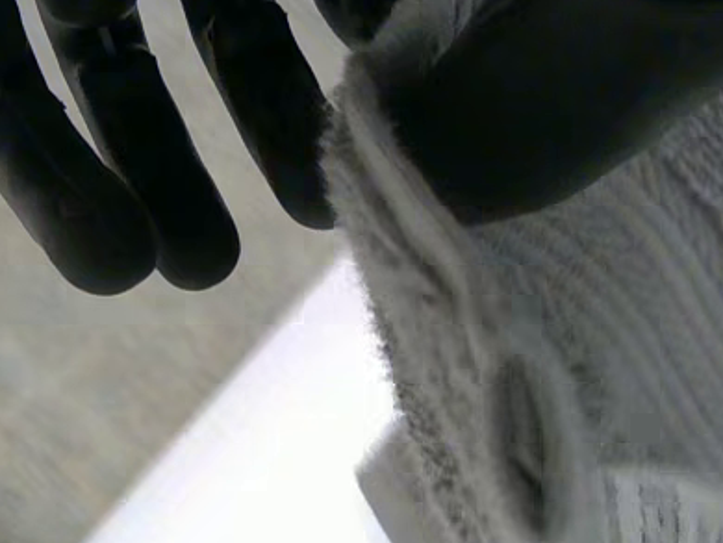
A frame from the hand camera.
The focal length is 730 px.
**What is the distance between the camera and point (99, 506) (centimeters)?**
Roughly 66.0 centimeters

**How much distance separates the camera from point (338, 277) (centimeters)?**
Roughly 68.6 centimeters

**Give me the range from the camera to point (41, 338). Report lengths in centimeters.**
Roughly 62.7 centimeters

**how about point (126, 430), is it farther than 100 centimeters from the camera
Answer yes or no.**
No

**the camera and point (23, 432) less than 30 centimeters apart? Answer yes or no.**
No

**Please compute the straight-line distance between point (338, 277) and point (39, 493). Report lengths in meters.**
Roughly 0.341 meters

